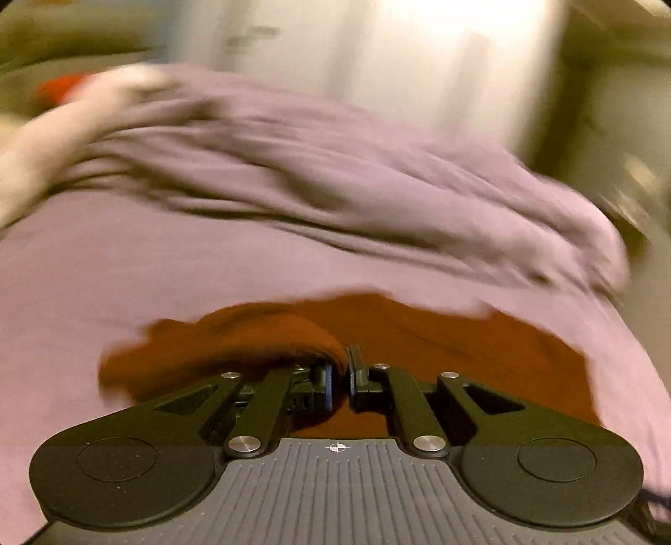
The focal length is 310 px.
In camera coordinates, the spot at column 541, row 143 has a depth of 291.2 cm.
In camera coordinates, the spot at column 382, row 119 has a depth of 93.4 cm.
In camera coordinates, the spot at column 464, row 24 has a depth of 138.5 cm.
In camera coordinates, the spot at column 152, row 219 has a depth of 44.3 cm.
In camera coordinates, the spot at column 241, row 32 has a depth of 157.1 cm.
